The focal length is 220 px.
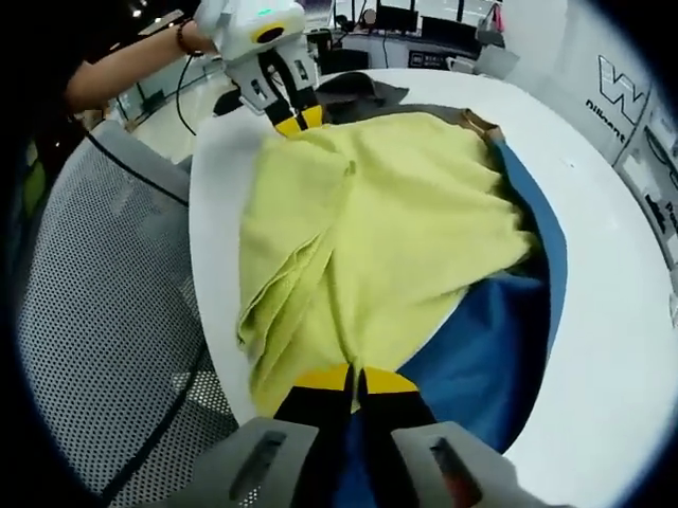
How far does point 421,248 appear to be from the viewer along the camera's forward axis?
5.44 inches

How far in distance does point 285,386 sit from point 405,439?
0.263 ft

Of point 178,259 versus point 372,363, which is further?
point 178,259

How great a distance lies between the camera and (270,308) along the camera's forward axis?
0.12 m

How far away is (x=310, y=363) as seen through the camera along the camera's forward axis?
0.373ft

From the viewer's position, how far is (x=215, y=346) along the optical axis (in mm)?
126

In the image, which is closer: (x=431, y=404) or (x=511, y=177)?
(x=431, y=404)

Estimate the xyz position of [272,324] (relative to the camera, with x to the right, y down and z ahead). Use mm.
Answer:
(-47, 35, 123)

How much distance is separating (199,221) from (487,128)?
35.1 centimetres

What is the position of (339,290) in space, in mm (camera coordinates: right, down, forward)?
(-7, 15, 127)

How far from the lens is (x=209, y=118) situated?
31.0 centimetres

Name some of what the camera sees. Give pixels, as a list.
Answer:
- grey mesh chair (106, 296)

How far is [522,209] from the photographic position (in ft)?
0.49

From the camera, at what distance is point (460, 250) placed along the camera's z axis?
134 mm

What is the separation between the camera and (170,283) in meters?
0.15

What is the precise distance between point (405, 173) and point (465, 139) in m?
0.12

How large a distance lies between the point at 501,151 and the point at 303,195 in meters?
0.20

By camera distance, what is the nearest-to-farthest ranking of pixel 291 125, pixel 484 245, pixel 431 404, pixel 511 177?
1. pixel 431 404
2. pixel 484 245
3. pixel 511 177
4. pixel 291 125
